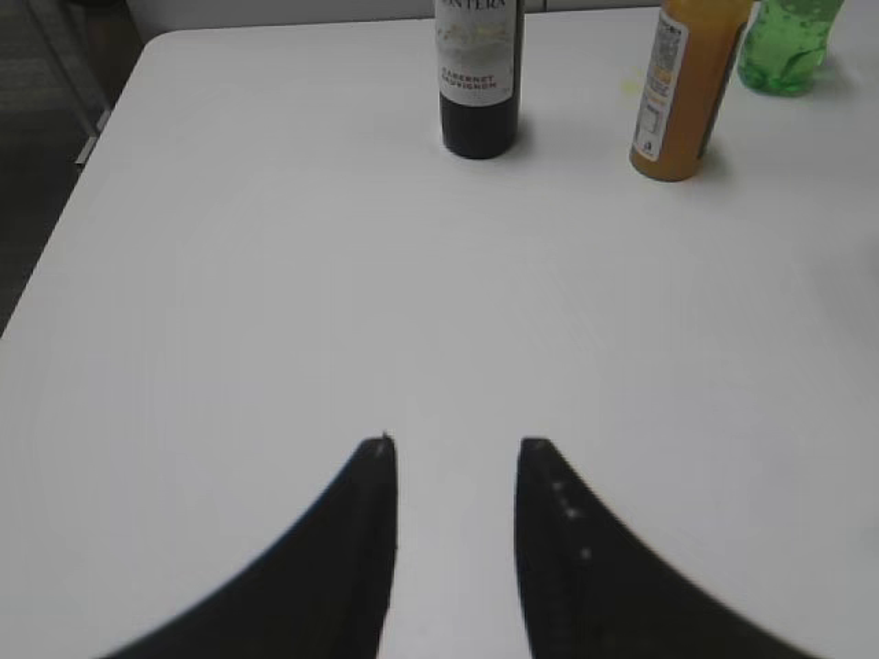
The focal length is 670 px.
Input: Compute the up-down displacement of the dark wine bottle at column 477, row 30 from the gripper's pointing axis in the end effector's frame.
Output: 8.8 cm up
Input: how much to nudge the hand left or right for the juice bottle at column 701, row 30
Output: 15.0 cm to the right
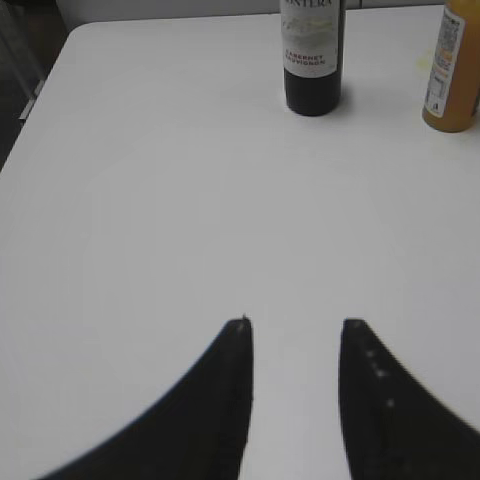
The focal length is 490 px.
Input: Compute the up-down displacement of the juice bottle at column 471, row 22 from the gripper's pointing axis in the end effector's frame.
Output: 8.6 cm up
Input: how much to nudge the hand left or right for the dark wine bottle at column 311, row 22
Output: 1.7 cm to the right
